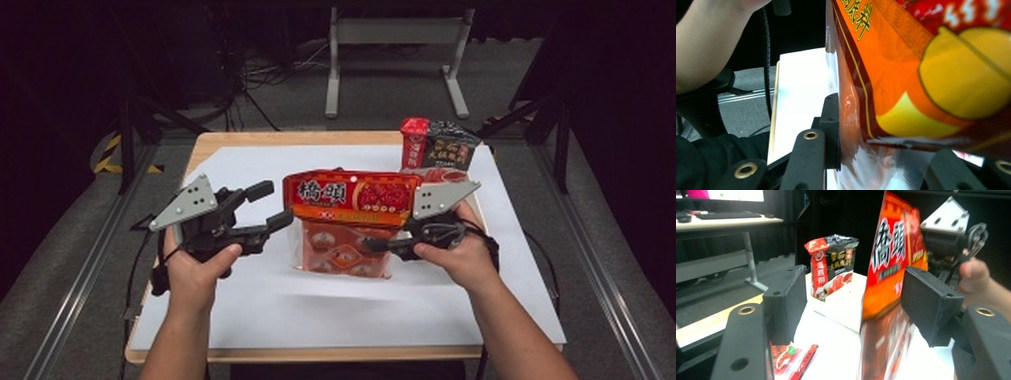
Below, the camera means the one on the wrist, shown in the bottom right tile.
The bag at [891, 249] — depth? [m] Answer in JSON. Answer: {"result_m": 0.140}
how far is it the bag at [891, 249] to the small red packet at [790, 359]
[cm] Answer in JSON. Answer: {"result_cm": 29.9}
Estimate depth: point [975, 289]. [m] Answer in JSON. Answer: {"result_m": 0.267}
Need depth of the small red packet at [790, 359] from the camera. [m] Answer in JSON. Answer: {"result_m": 0.336}
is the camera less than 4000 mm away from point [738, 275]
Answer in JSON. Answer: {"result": true}
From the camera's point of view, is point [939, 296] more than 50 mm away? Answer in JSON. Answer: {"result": true}
